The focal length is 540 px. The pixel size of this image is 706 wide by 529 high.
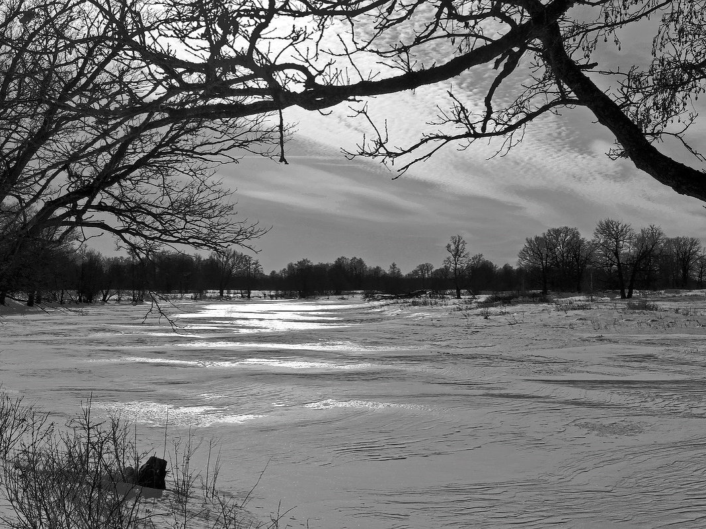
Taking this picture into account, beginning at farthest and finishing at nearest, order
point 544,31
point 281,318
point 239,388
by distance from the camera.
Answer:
point 281,318
point 239,388
point 544,31

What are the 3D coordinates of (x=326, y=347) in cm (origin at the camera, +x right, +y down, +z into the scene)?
(-109, 337, 2180)

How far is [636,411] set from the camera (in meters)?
10.5

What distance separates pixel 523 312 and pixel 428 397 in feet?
74.3

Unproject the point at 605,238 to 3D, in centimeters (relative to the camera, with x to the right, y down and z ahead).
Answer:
(2507, -255, 5400)

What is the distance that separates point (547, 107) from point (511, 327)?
2340 cm

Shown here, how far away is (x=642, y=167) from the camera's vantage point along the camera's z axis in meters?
3.62

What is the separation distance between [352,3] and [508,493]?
6.10 metres

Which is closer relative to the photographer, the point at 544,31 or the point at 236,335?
the point at 544,31

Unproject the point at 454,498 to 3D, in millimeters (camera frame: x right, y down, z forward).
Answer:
(1272, 2938, 6787)

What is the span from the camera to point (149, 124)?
316 centimetres

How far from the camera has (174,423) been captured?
10.3 metres

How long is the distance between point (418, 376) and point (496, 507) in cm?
838

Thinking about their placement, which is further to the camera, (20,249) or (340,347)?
(340,347)

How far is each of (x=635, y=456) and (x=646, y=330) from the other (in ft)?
56.6

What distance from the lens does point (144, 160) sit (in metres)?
7.78

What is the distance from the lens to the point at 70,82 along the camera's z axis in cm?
715

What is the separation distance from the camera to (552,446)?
8669mm

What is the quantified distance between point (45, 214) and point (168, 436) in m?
4.18

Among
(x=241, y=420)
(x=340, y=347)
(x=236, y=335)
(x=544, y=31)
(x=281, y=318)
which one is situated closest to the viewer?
(x=544, y=31)

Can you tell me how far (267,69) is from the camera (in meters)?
2.95

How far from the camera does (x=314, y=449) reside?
8.77m

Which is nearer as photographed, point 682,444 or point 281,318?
point 682,444
